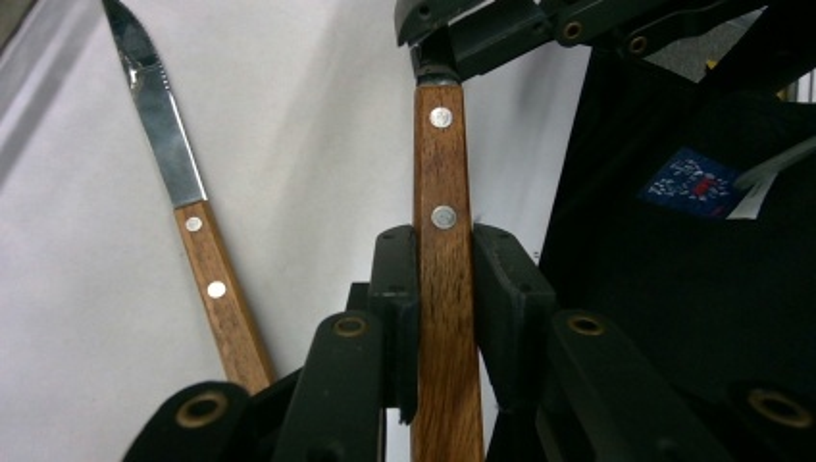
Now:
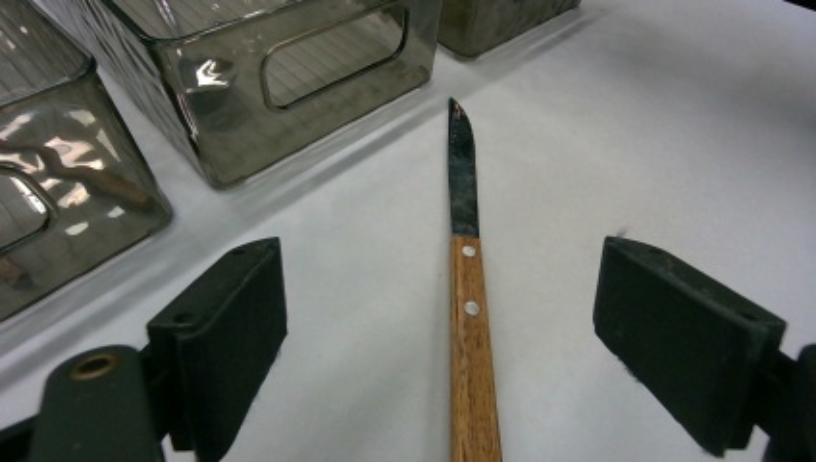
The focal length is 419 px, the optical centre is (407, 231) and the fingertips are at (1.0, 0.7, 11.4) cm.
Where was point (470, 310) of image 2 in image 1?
[215, 293]
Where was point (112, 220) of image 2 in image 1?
out of view
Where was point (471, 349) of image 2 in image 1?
[228, 332]
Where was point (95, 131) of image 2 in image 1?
out of view
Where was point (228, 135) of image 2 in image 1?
out of view
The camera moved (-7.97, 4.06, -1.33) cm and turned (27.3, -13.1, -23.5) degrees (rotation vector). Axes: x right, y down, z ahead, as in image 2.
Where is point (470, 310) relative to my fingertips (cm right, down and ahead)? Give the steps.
Same point in image 1: (215, 293)
Lens distortion: small
Without the rotation = (215, 293) rotated by (-27.3, 13.1, 23.5) degrees = (250, 433)
Disparity in x = 250 − 470 = -220 px
Pixels from centre = 250 − 407 = -157 px
Depth = (focal length × move right − pixels from centre × move ahead) / disparity = (419 × (-7.97) − (-157) × (-1.33)) / (-220) = (-3339.43 − 208.81) / (-220) = -3548.24 / (-220) = 16.1 cm
Right of the camera = (x − centre x) × depth / focal length = (470 − 407) × 16.1 / 419 = 2.4 cm
Down from the camera = (y − centre y) × depth / focal length = (310 − 231) × 16.1 / 419 = 3.0 cm
Offset = (right, down, depth) − fingertips = (2.4, 3.0, 16.1) − (1.0, 0.7, 11.4) = (1.4, 2.3, 4.7) cm
Would the fingertips close on that exact spot? no
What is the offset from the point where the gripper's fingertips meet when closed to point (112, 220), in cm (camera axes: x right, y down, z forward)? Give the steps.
Same point in image 1: out of view, so can't triangulate
Estimated depth ≈ 16.1 cm
Right of the camera ≈ -11.5 cm
Down from the camera ≈ -0.4 cm
Offset = (right, down, depth) − fingertips = (-11.5, -0.4, 16.1) − (1.0, 0.7, 11.4) = (-12.5, -1.1, 4.7) cm
Would the fingertips close on that exact spot? no
